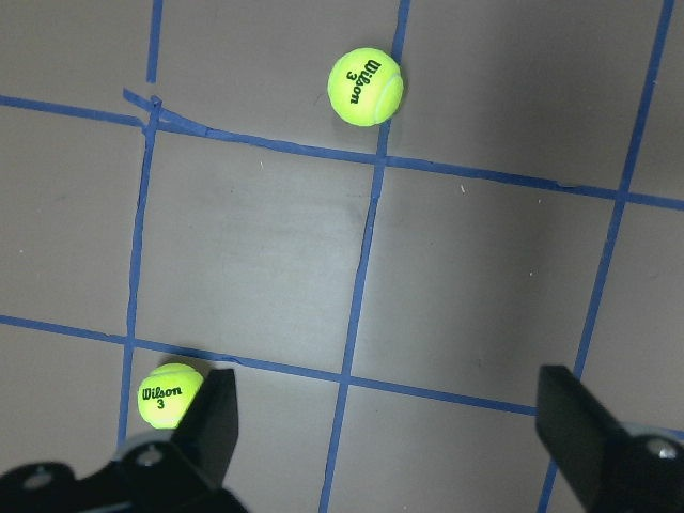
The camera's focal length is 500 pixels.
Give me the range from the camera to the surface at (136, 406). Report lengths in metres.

That's 0.557 m.

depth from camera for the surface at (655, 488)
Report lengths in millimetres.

Estimated at 86 mm.

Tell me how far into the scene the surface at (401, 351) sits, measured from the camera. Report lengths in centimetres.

Looks like 52.6 cm.

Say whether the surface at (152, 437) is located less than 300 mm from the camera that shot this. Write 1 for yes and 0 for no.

0

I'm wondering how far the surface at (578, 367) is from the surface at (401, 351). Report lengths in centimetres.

It comes to 18.4 cm.

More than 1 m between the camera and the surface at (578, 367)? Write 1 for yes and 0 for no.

0

